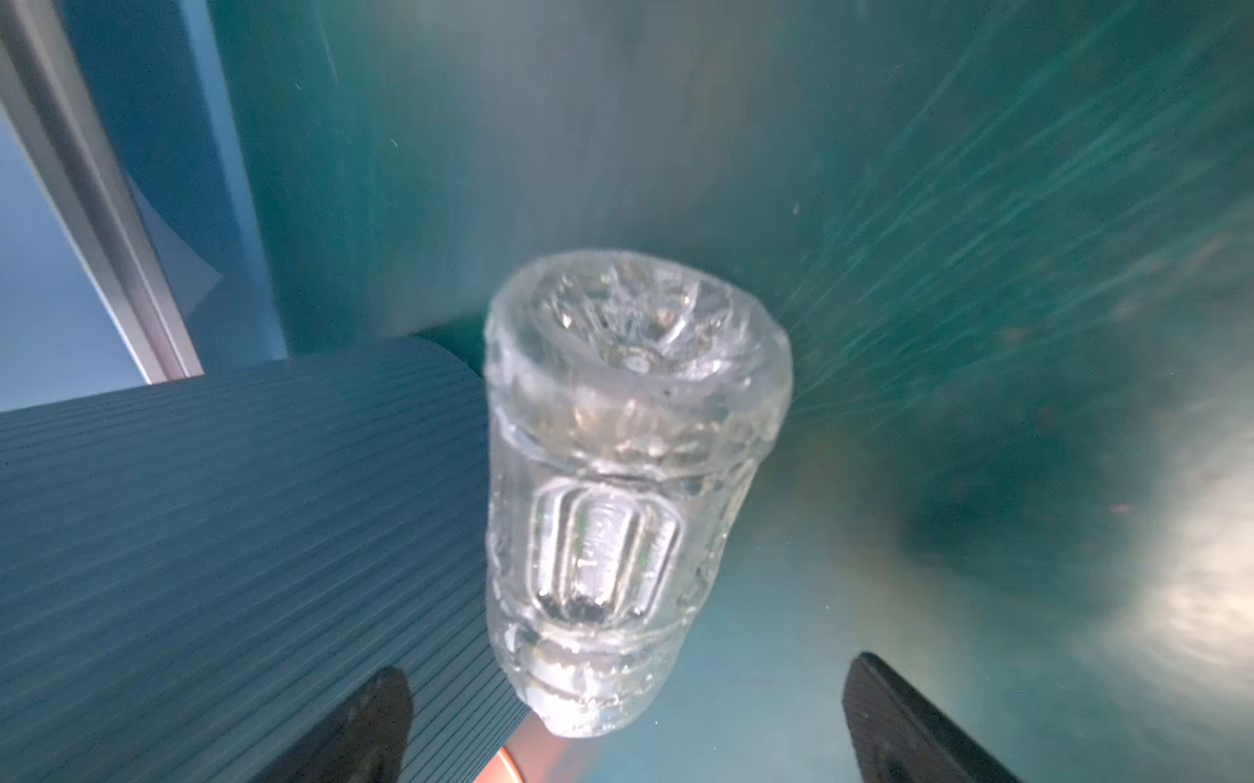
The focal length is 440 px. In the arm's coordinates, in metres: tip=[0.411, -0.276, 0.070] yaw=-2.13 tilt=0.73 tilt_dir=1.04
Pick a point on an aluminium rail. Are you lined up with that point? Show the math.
Aluminium rail: at (102, 224)
Going straight down, the gripper lands at: (742, 532)
Offset right in the picture ≈ -0.311 m
Offset up in the picture ≈ 0.069 m
Picture right, in the arm's axes = (cos(yaw), sin(yaw)) = (cos(-2.13), sin(-2.13)) = (-0.531, -0.848)
Picture up, in the arm's axes = (-sin(yaw), cos(yaw)) = (0.848, -0.531)
Move = offset right × picture right + offset up × picture up = -0.311 × (-0.531, -0.848) + 0.069 × (0.848, -0.531) = (0.224, 0.227) m
New position = tip + move = (0.411, -0.276) + (0.224, 0.227) = (0.635, -0.049) m
Length of the move = √(0.224² + 0.227²) = 0.319 m
Lined up (within 0.02 m)? 0.319 ≥ 0.02, so no
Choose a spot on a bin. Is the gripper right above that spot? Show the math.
Bin: at (237, 542)
Going straight down, the gripper lands at: (742, 532)
Offset right in the picture ≈ -0.107 m
Offset up in the picture ≈ 0.001 m
Picture right, in the arm's axes = (cos(yaw), sin(yaw)) = (cos(-2.13), sin(-2.13)) = (-0.531, -0.848)
Picture up, in the arm's axes = (-sin(yaw), cos(yaw)) = (0.848, -0.531)
Move = offset right × picture right + offset up × picture up = -0.107 × (-0.531, -0.848) + 0.001 × (0.848, -0.531) = (0.058, 0.090) m
New position = tip + move = (0.411, -0.276) + (0.058, 0.090) = (0.469, -0.186) m
Length of the move = √(0.058² + 0.090²) = 0.107 m
Lined up (within 0.02 m)? 0.107 ≥ 0.02, so no
